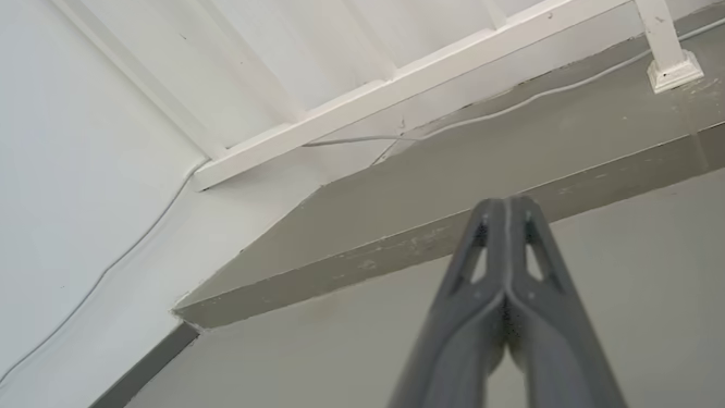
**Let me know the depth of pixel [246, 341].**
Approx. 104.8 cm

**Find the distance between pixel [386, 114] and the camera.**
Approx. 108.4 cm

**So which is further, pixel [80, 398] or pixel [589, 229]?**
Pixel [80, 398]

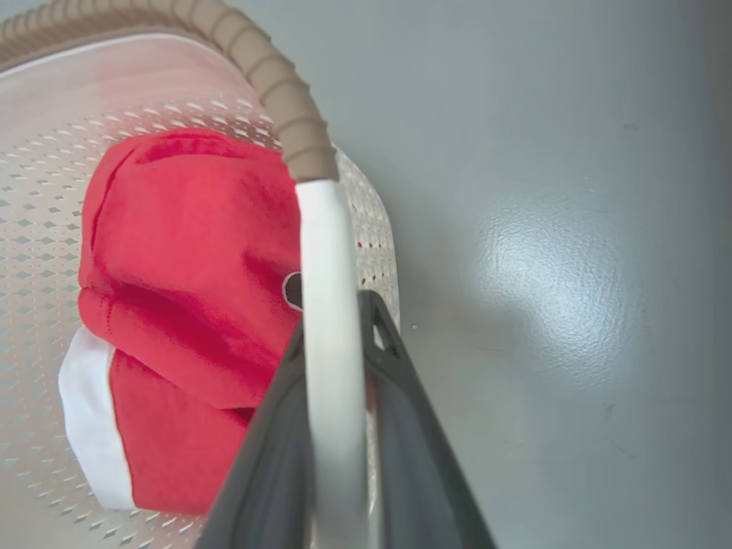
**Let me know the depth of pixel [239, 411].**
Approx. 15.5 cm

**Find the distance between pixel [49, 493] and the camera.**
Approx. 18.8 cm

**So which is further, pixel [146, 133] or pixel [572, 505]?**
Pixel [572, 505]

